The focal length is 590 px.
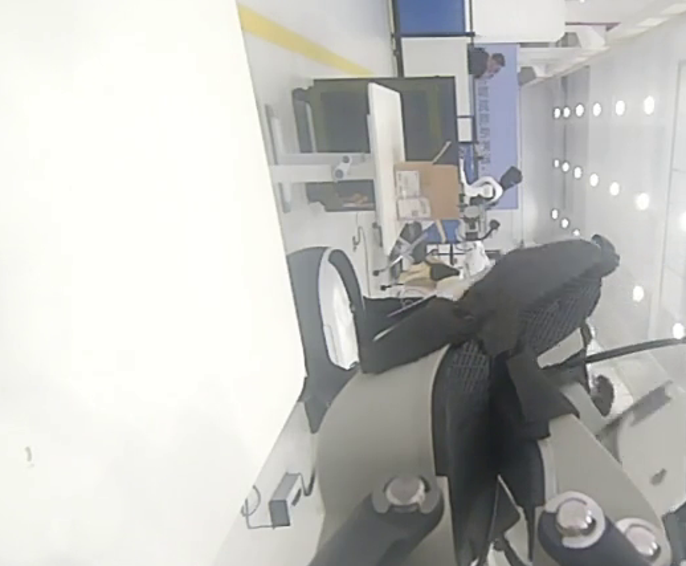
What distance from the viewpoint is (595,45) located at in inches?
257.92

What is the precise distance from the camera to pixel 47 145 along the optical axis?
0.431 meters

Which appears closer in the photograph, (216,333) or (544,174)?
(216,333)

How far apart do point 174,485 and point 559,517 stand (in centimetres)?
47.6

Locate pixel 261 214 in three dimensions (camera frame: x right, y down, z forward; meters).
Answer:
(-0.082, -0.074, 0.780)

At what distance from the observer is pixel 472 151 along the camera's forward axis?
235.66 inches

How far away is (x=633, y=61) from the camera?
6.388 meters

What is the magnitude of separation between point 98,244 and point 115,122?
98 millimetres

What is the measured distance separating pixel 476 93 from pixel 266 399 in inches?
241.16

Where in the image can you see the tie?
(506,324)

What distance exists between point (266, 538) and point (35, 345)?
2342 mm

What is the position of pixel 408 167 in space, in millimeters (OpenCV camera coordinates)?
(313, -467, 2602)

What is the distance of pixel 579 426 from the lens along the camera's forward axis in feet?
0.334

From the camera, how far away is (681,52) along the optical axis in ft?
20.291

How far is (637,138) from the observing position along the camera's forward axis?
639.1 centimetres

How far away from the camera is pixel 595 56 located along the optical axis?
259.08 inches

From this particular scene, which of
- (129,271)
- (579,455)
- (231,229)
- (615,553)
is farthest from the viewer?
(231,229)

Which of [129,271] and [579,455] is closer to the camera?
[579,455]
